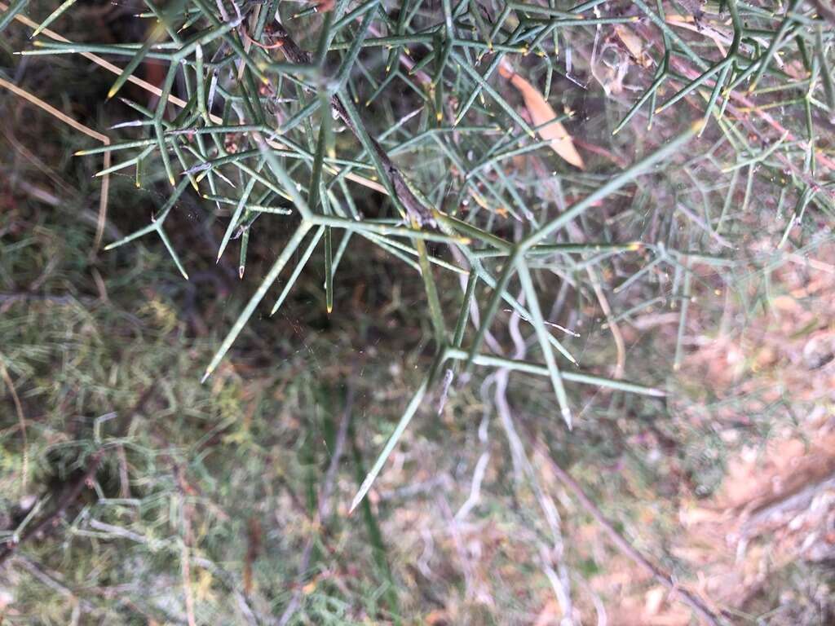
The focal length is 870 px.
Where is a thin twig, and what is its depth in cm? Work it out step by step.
Location: (347, 120)
Edge pixels: (276, 22), (432, 225)
Size in the image = √((432 - 276)² + (225 - 22)²) = 256 px
Physical size ≈ 7.5 cm
Distance from the camera = focal length · physical size / size in the image = 870 · 7.5 / 256 = 25.5 cm
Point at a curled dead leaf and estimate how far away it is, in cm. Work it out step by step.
Location: (544, 116)
Edge pixels: (502, 62), (581, 169)
Size in the image = √((581 - 502)² + (169 - 62)²) = 133 px
Physical size ≈ 5.9 cm
Distance from the camera = focal length · physical size / size in the image = 870 · 5.9 / 133 = 38.6 cm
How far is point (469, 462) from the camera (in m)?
0.527
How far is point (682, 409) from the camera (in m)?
0.530
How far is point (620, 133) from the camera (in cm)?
39.9
